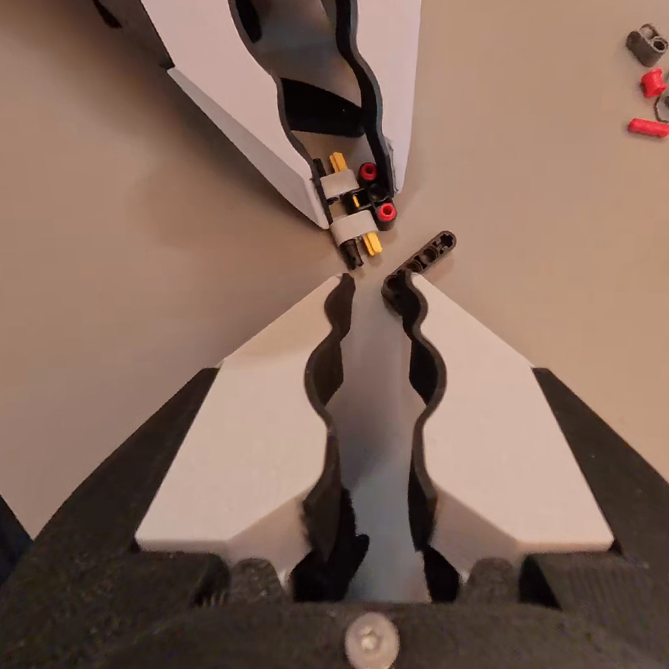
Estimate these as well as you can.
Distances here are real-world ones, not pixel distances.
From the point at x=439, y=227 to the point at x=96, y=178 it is five inches.
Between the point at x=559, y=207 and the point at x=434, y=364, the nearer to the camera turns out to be the point at x=434, y=364.
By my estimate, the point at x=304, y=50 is seven inches from the camera.
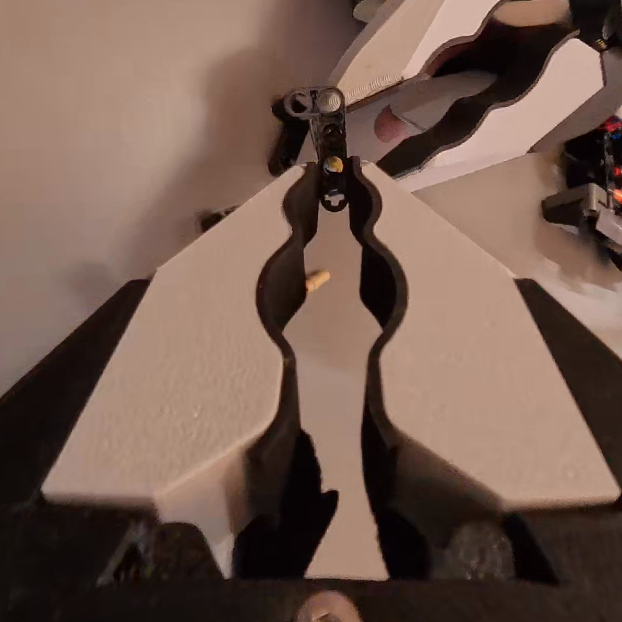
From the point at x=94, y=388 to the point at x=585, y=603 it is two inches.
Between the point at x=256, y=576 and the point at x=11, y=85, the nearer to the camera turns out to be the point at x=11, y=85.
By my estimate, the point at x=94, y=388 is three inches from the camera.
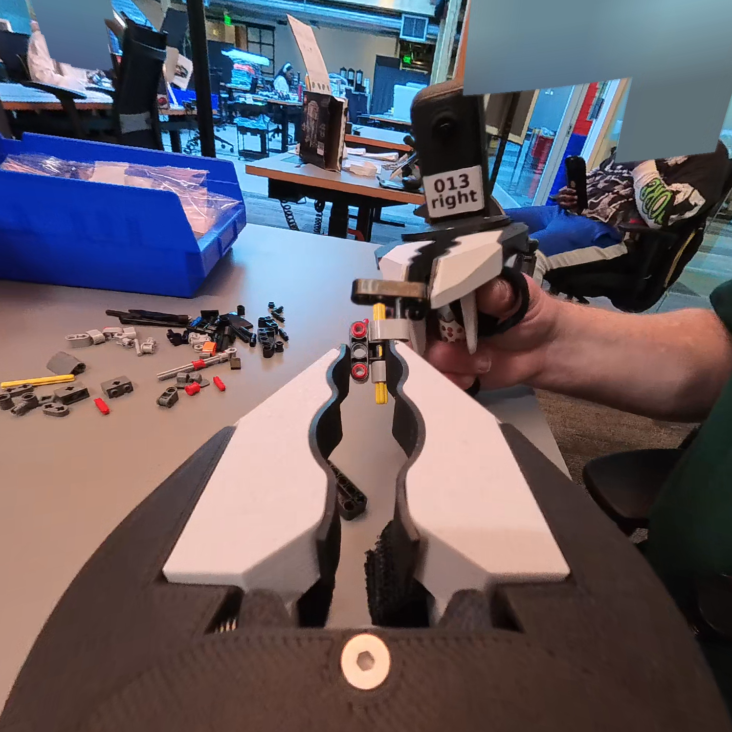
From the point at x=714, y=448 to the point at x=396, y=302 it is nine inches.
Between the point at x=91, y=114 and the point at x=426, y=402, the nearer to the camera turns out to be the point at x=426, y=402.
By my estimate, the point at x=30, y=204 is fourteen inches from the camera.
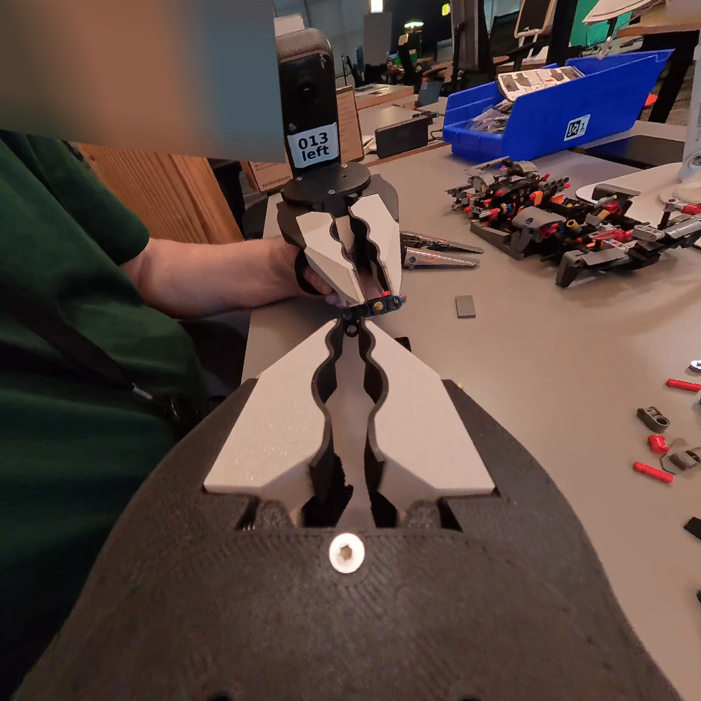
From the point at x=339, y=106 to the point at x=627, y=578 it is thirty-four inches.
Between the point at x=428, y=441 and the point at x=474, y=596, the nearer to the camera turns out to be the point at x=474, y=596.
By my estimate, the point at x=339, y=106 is twenty-six inches from the camera.
